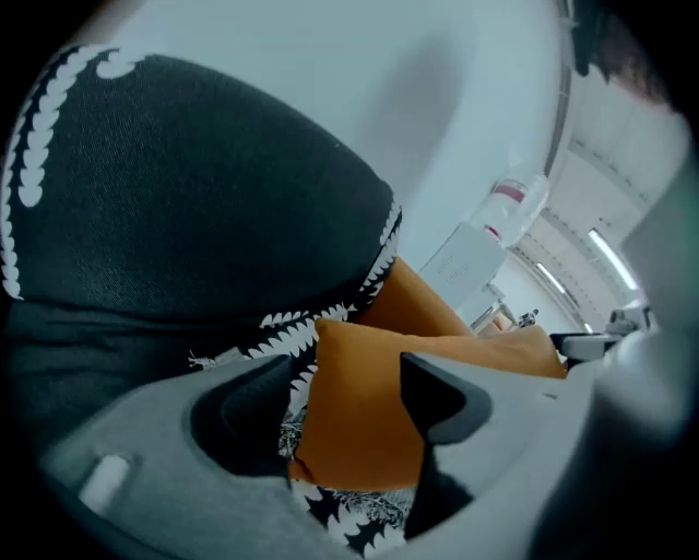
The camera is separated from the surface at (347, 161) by 21.2 centimetres.
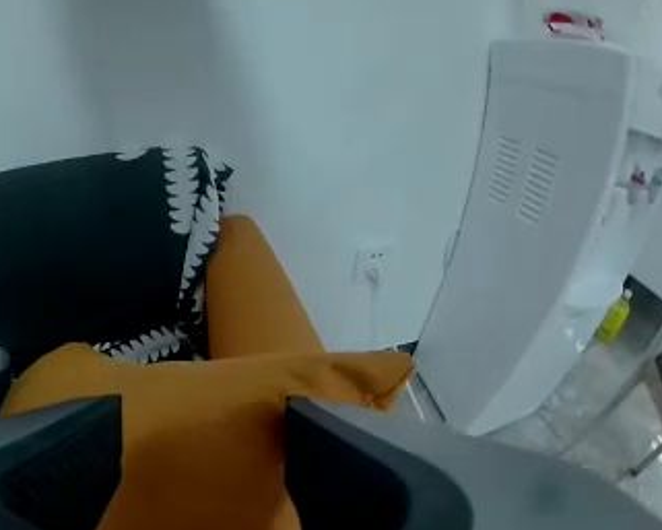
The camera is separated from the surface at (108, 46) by 28.0 centimetres.
